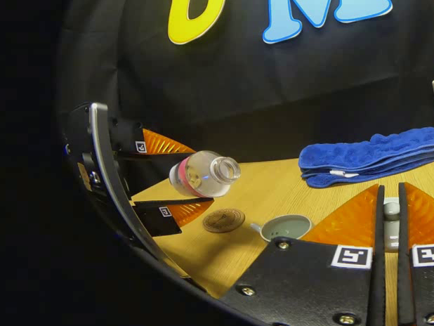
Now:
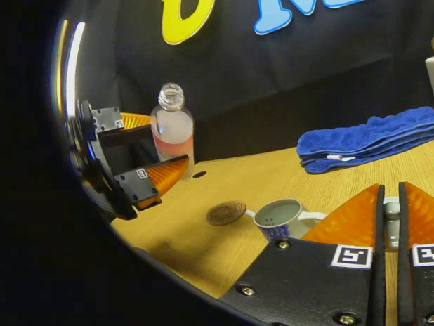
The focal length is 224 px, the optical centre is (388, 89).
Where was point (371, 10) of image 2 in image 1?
[381, 27]
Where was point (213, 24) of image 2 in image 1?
[221, 28]
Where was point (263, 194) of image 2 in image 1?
[263, 205]
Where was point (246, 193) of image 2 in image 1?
[245, 203]
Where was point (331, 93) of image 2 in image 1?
[335, 107]
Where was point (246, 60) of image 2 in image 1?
[252, 67]
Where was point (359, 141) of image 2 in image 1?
[362, 158]
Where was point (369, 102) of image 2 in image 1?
[373, 119]
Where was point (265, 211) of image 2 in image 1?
[270, 225]
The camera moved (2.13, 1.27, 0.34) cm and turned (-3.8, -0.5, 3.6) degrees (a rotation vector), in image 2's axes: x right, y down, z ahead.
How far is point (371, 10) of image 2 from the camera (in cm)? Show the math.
Match in image 1: (381, 27)
Lens distortion: too large to triangulate
Estimated depth ≈ 58.0 cm
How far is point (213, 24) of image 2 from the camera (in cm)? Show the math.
Match in image 1: (221, 28)
Lens distortion: too large to triangulate
Estimated depth ≈ 52.3 cm
